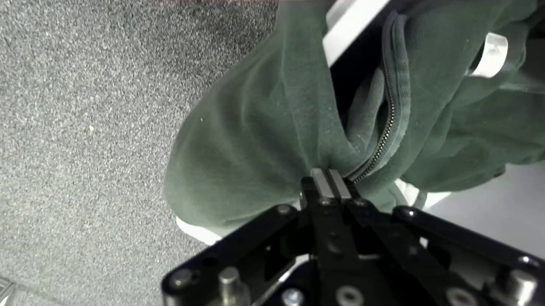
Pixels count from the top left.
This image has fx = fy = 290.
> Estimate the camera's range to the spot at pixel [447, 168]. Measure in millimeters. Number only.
432
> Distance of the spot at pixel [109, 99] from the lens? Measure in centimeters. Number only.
105
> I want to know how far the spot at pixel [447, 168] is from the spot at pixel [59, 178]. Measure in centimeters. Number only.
147
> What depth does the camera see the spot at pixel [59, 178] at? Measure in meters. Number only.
1.29
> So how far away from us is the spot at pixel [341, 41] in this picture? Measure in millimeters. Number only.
174
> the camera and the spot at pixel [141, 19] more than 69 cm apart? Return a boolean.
True
